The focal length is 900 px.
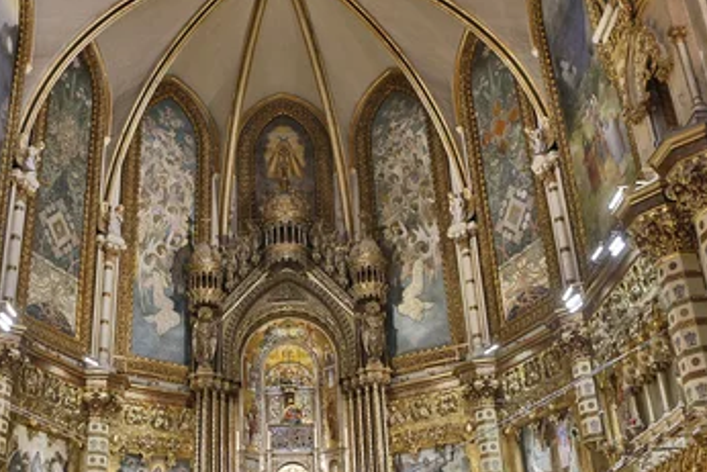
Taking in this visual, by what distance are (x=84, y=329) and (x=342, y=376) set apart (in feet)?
26.5

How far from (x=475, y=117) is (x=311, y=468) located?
12.3 metres

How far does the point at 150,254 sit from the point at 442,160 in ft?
33.1

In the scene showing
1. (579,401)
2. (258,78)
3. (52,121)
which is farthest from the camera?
(258,78)

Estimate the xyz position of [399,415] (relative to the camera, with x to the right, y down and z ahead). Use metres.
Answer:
(1.38, 5.46, 27.27)

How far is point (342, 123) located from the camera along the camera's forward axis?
32.3 metres

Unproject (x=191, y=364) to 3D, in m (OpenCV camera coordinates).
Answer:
(-5.14, 4.07, 27.98)

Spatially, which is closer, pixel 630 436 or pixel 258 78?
pixel 630 436

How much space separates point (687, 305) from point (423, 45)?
15.7 meters

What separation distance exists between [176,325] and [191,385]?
87.8 inches

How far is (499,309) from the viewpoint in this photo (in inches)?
1048

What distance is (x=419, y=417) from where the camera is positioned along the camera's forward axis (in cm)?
2695

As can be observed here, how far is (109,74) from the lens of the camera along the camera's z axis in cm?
2862

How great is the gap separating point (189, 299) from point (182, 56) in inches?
330

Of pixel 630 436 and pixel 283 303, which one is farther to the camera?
pixel 283 303

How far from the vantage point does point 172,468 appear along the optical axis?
86.5 ft

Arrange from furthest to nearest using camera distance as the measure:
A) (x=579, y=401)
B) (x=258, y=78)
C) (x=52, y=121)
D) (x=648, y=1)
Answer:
(x=258, y=78)
(x=52, y=121)
(x=579, y=401)
(x=648, y=1)

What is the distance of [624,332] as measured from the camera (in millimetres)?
20262

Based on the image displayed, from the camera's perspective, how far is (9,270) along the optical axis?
2258 cm

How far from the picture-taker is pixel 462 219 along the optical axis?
28.3 meters

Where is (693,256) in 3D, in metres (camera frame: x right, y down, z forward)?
(6.17, 0.38, 16.82)

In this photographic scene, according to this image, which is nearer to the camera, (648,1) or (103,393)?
(648,1)

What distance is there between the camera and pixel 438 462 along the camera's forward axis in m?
26.2
